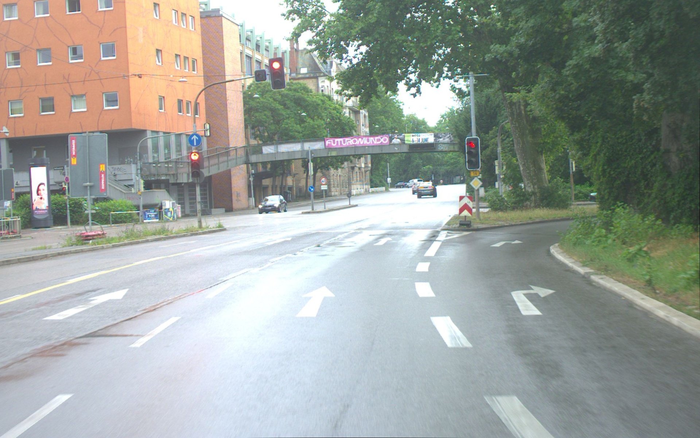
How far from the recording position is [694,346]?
1233 cm

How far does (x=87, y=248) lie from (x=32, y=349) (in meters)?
23.3

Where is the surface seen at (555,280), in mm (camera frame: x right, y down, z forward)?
(3607, 1132, 21692)

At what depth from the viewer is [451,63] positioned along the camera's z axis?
56813 millimetres

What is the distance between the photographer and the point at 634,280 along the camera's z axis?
1996cm

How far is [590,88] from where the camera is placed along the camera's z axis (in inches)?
1181

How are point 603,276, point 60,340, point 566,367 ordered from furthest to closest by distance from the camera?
point 603,276 > point 60,340 > point 566,367

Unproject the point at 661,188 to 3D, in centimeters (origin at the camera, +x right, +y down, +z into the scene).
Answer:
(880, -73, 3503)

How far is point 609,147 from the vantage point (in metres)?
36.0

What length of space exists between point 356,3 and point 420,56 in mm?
6640

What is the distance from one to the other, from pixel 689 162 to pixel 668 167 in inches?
139

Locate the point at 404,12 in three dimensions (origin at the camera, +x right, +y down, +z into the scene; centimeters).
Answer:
(255, -900, 5604)

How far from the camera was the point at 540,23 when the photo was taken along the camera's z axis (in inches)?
1166

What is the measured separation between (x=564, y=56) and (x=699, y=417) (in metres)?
23.2

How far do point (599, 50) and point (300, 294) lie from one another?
12.2 metres

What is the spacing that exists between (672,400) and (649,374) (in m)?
1.14

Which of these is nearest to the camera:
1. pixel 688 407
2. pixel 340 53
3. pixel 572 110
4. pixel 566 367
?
pixel 688 407

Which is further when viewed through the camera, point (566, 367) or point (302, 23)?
point (302, 23)

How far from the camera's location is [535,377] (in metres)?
10.4

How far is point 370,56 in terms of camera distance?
59918mm

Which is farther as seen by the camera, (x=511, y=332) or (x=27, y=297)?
(x=27, y=297)

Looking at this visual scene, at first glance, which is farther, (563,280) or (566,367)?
(563,280)

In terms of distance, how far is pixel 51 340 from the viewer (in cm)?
1330
